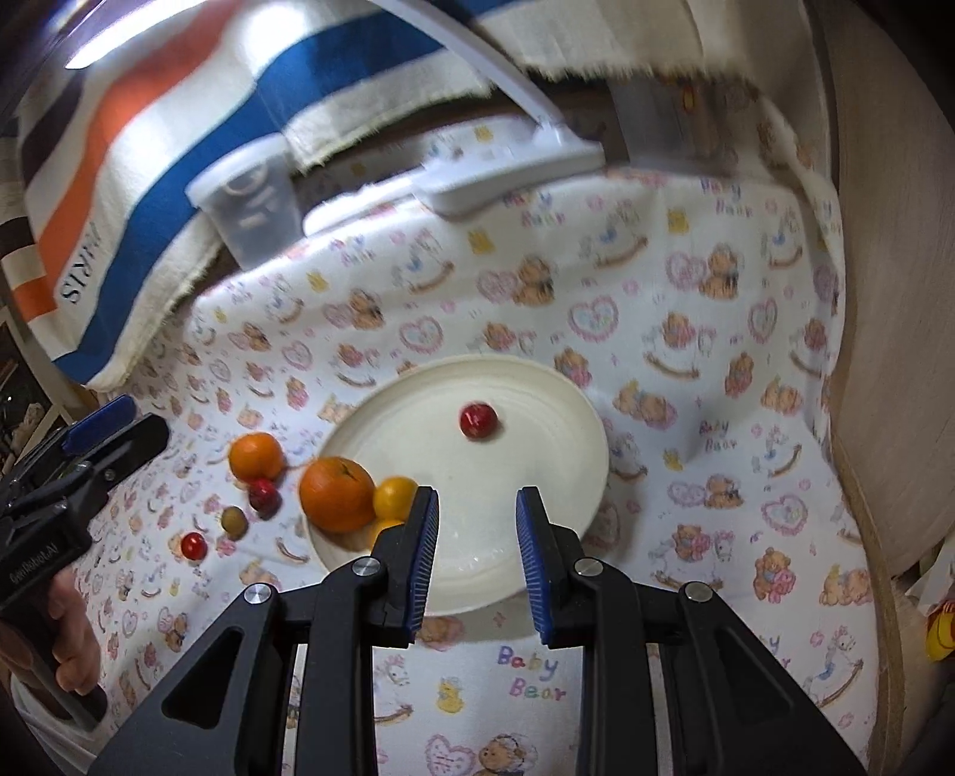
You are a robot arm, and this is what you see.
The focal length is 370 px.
If a grasp were aimed at the exact centre of this view, on which side of the gripper would the white cloth at pixel [687, 335] be, left or right? Right
If the robot turns its camera a little to the left, does the white cloth at pixel [687, 335] move toward the middle of the view? No
